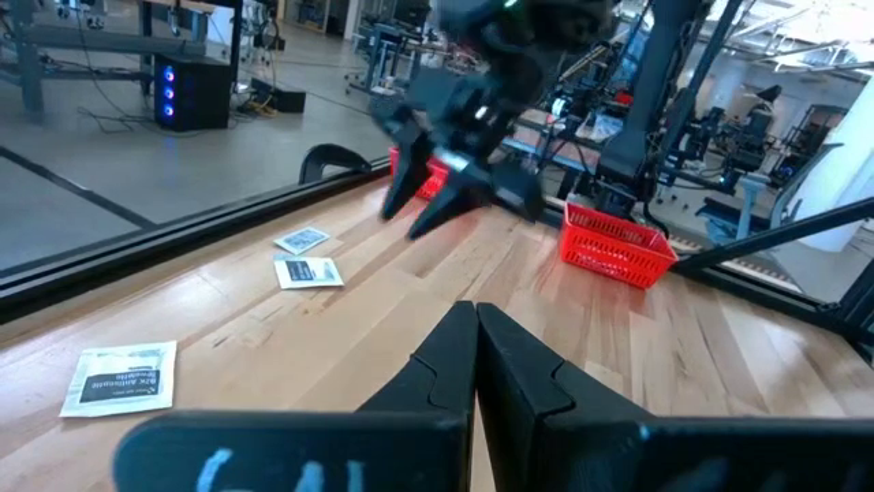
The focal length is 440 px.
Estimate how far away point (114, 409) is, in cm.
24.9
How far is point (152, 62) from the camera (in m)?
3.53
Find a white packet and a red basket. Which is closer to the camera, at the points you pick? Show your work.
White packet: at (123, 377), depth: about 26.8 cm
Red basket: at (617, 248), depth: about 58.1 cm
Depths: 26.8 < 58.1
Closer to the camera: white packet
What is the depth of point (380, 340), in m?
0.36
